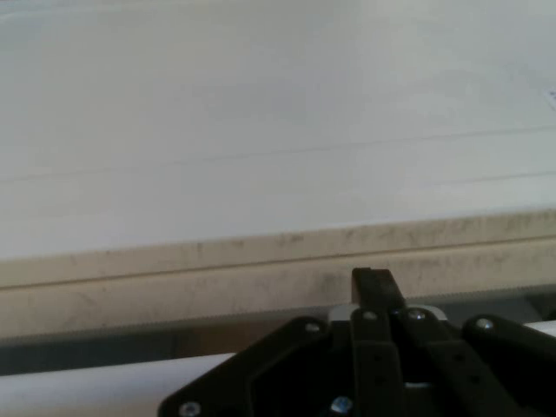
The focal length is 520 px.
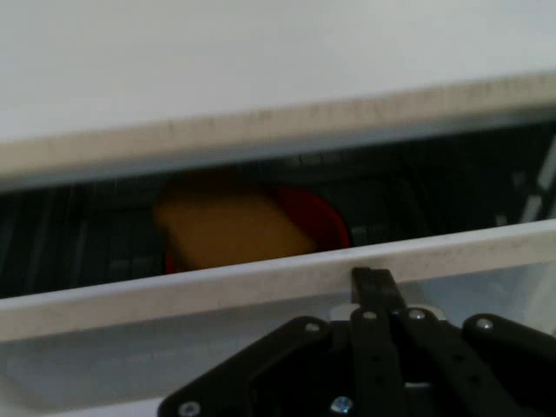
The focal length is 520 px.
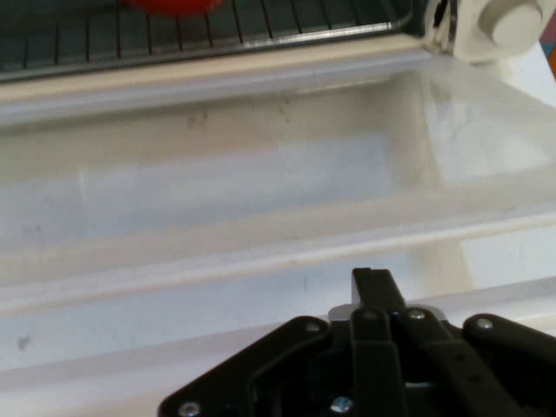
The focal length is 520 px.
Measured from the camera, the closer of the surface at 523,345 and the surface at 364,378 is the surface at 364,378.
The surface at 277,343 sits 4.9 in from the camera.
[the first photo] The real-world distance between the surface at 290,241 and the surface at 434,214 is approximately 2.4 in.
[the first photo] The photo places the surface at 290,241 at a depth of 8.7 in.
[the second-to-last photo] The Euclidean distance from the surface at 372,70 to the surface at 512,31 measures 2.9 in.
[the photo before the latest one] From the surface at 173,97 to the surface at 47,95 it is 2.3 in.
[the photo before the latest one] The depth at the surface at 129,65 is 10.2 in.
